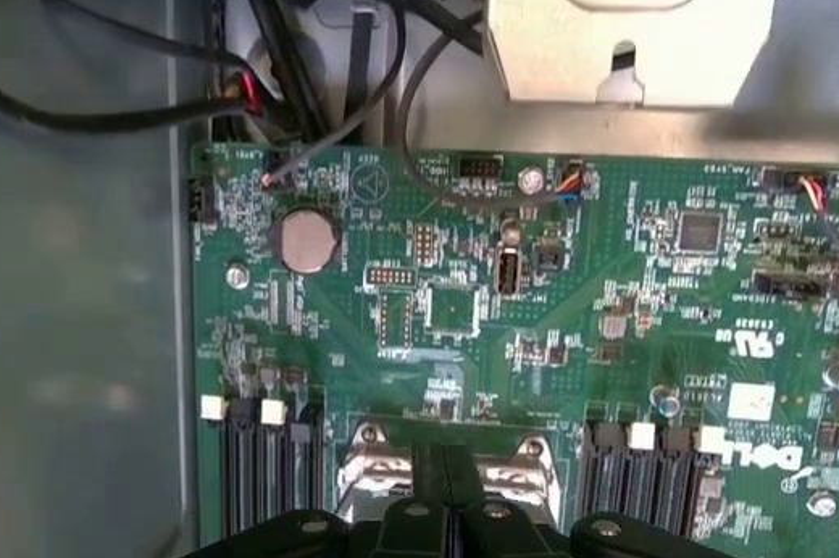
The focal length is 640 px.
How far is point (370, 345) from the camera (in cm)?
21.2
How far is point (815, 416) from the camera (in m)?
0.20
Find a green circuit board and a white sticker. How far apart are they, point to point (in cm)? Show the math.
Green circuit board: pixel (673, 305), depth ~ 19.7 cm
White sticker: pixel (752, 399), depth ~ 19.9 cm
Difference across the image ~ 4.0 cm
Depth difference = 19.9 - 19.7 = 0.2 cm
Straight-line distance = sqrt(difference across the image**2 + depth difference**2) = sqrt(4.0**2 + 0.2**2) = 4.0 cm
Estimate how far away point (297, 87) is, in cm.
20.4
